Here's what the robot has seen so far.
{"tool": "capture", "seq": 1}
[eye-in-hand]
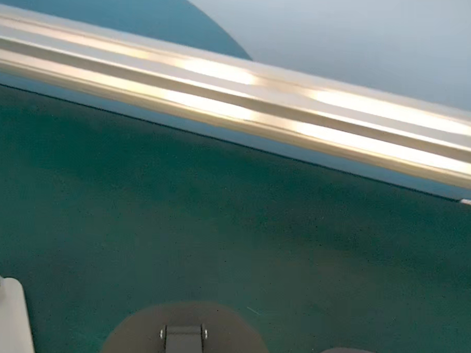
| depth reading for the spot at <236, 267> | 26.6 cm |
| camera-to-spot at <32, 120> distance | 31.4 cm |
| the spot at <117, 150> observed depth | 31.0 cm |
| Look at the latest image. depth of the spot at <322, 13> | 25.1 cm |
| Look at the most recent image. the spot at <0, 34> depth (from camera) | 24.1 cm |
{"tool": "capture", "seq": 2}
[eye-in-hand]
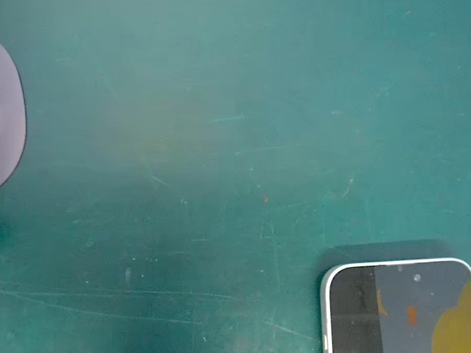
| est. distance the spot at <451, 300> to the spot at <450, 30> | 12.7 cm |
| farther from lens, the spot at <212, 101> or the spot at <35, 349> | the spot at <212, 101> |
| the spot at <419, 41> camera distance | 21.3 cm |
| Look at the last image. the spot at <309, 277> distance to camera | 17.2 cm |
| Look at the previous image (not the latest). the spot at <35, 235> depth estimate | 25.1 cm |
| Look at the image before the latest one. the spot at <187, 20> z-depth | 26.7 cm |
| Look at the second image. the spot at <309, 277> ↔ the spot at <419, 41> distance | 12.6 cm |
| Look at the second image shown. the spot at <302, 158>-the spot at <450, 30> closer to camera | the spot at <302, 158> |
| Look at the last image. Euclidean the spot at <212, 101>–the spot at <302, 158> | 5.2 cm |
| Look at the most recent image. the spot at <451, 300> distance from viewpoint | 17.9 cm |
